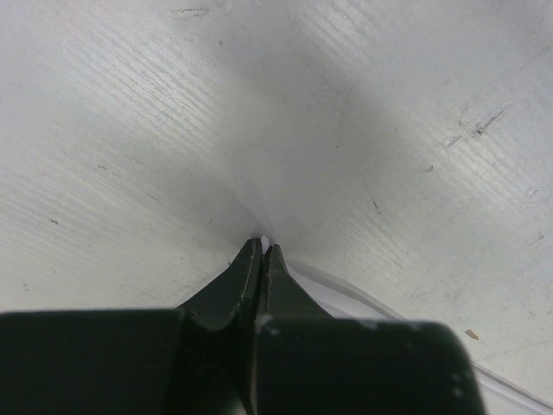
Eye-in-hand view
Work out how far point (168,190) is from the camera's viewpoint. Answer in centimetres. Roughly is fine. Answer: 13
Where along the depth axis is point (181,169), counting from the camera? Answer in centimetres. Roughly is fine. Answer: 13
Report the depth value at point (434,308). Answer in centimetres. Roughly is fine. Answer: 18
In this photo, does point (482,229) lie less than 30 cm from the point the shot was taken from? Return a boolean. Answer: True
From the camera, how far is point (297,95)? Answer in centimetres. Roughly is fine. Answer: 12
